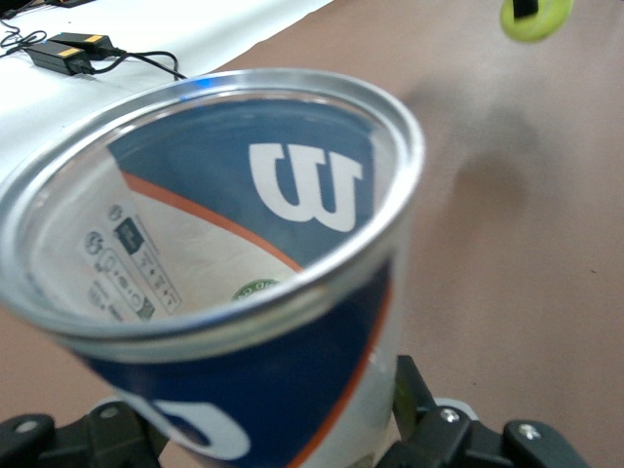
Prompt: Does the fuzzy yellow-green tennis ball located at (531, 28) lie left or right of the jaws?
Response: right

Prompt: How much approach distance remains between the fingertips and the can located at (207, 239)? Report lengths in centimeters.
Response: 0.9

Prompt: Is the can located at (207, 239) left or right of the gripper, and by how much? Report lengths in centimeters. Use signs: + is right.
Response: -3.8

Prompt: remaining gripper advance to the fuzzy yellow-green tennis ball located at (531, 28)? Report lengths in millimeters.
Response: 237

